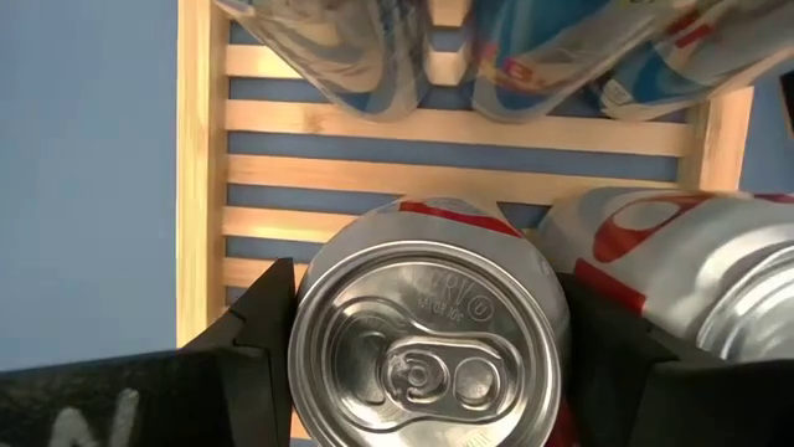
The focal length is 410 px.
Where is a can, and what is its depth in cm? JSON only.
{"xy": [428, 340], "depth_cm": 8.0}
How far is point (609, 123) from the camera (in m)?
0.184
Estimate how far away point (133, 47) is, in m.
0.206
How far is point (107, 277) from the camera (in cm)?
22.0
